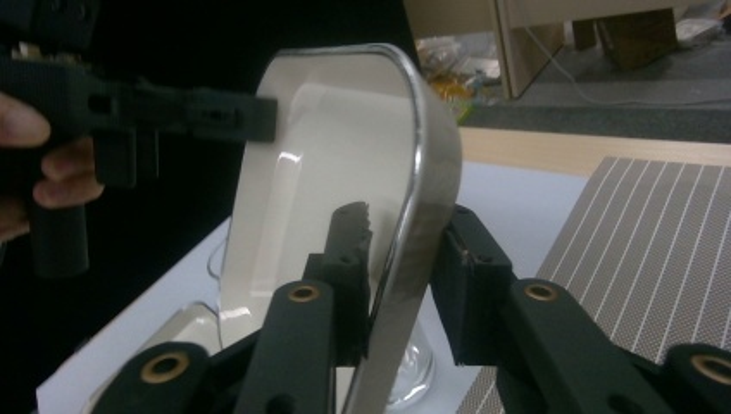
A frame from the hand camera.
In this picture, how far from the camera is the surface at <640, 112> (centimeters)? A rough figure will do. Approximately 139 cm.
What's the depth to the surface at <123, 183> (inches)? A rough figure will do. Approximately 7 in.
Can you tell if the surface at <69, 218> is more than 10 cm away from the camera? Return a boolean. True
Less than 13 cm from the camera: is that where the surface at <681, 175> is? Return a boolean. False
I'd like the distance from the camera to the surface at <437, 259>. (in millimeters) Approximately 90 mm.
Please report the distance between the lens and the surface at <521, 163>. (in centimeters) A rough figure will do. Approximately 44 cm.
